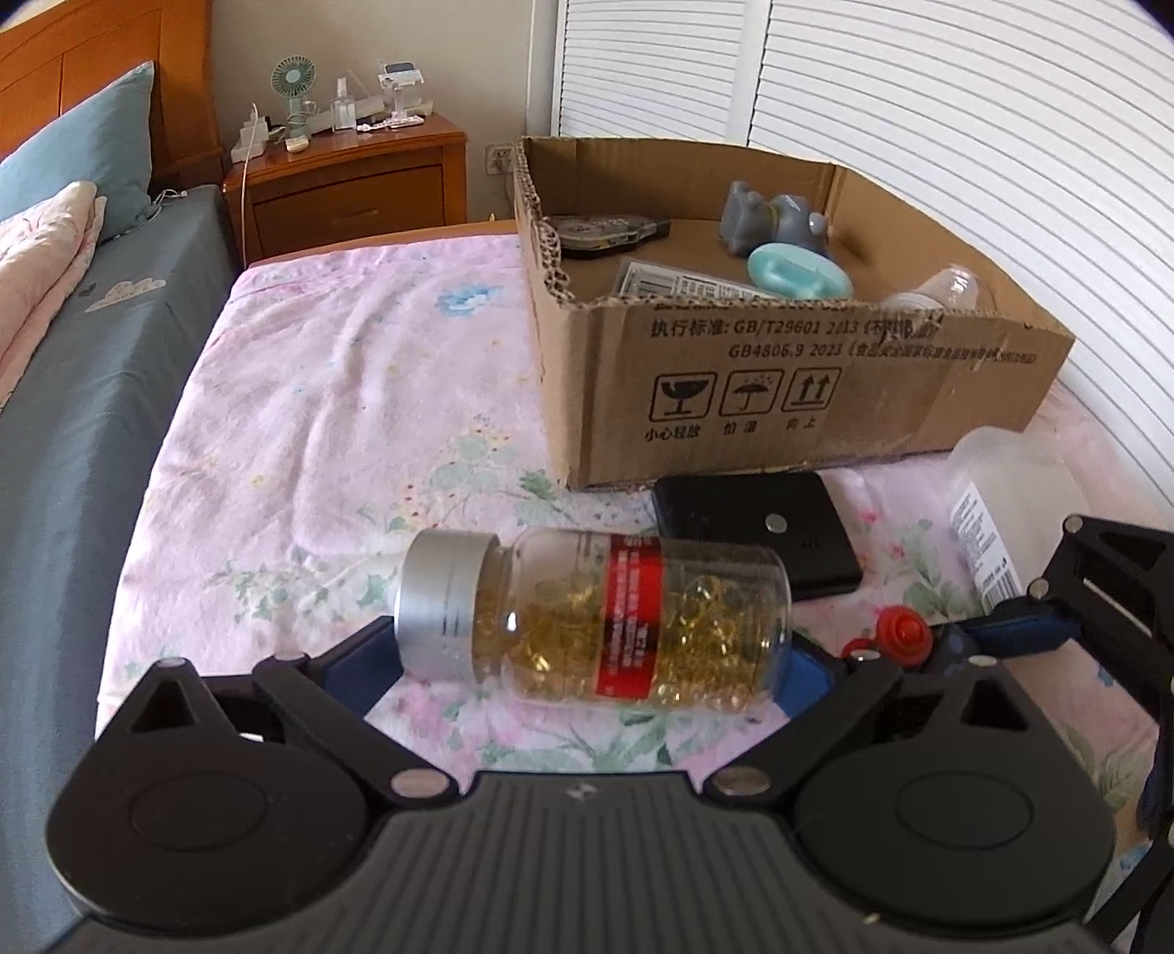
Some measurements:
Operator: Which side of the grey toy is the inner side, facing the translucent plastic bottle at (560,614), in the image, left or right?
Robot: left
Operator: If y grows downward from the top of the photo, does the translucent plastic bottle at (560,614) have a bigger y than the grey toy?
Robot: yes
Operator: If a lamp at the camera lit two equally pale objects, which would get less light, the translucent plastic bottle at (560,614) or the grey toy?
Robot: the grey toy
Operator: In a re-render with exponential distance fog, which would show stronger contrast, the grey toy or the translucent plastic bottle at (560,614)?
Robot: the translucent plastic bottle
